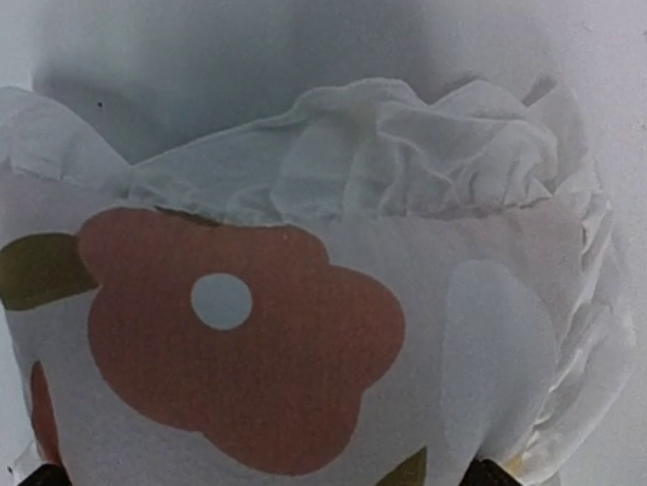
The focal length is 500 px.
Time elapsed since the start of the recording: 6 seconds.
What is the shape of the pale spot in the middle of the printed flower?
Roughly circular.
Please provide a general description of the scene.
A pale fabric item with a ruffled border, resembling a pillow, lies against a plain whitish surface. Its fabric is printed with a large reddish-brown flower and olive-green leaf shapes. Small dark parts, probably the tips of a gripper, are visible at the bottom edge.
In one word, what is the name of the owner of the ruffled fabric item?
Unknown; the photo cannot show this.
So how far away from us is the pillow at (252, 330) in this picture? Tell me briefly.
About 9.1 centimetres from the camera.
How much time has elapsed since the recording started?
6 seconds.
